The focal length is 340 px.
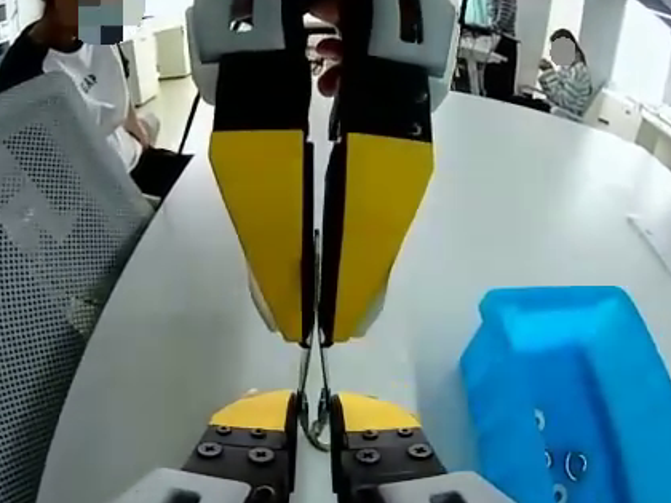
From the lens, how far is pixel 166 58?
3.07m

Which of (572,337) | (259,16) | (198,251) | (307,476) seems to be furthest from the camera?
(198,251)

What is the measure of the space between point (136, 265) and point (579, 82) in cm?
237.7

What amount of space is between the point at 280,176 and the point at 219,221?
21.1 cm

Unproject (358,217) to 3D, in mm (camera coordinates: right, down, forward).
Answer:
(5, -7, 71)

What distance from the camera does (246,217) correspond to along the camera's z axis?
6.9cm

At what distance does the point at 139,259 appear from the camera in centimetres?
22.0

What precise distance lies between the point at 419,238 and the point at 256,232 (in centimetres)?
21.2

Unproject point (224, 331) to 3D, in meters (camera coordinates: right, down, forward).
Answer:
(-0.064, 0.047, 0.186)

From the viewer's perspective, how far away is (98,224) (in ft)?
0.70

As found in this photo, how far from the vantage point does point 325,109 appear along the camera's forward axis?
46.8 cm

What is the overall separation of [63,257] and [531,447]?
28.7cm

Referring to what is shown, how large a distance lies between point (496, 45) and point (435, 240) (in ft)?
7.32

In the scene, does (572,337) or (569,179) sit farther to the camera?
(569,179)

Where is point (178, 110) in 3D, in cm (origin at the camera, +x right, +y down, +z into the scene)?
(-130.2, -117.0, 242.0)

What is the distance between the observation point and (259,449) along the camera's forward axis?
2.78 inches

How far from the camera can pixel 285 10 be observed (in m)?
0.07

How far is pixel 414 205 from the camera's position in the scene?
71mm

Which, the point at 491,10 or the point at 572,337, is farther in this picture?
the point at 491,10

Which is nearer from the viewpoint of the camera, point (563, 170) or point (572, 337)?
point (572, 337)

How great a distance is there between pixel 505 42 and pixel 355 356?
247.2cm

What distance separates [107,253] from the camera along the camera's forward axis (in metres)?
0.22

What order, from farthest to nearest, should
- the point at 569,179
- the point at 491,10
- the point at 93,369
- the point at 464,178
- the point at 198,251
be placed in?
the point at 491,10 > the point at 569,179 > the point at 464,178 > the point at 198,251 > the point at 93,369
